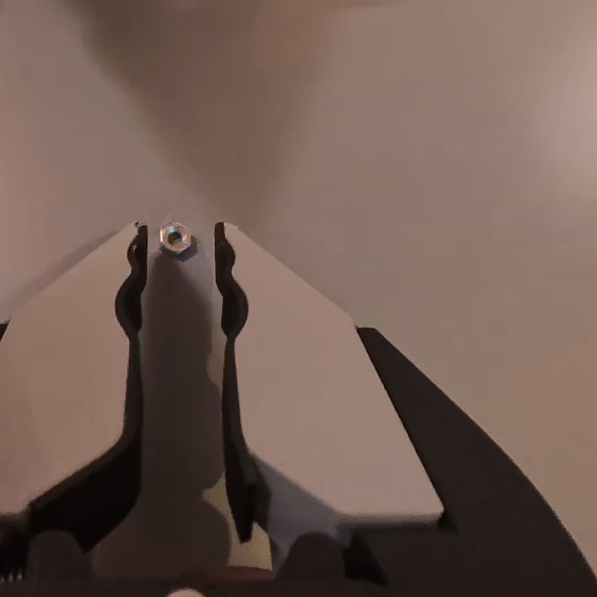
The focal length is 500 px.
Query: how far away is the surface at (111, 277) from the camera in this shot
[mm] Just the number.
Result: 101
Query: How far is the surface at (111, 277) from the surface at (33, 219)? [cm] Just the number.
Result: 6.8
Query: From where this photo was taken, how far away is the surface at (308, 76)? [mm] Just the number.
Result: 193
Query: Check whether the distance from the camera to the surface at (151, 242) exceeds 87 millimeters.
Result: Yes
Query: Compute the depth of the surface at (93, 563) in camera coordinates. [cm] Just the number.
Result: 13.3
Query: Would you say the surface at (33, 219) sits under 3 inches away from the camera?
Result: No
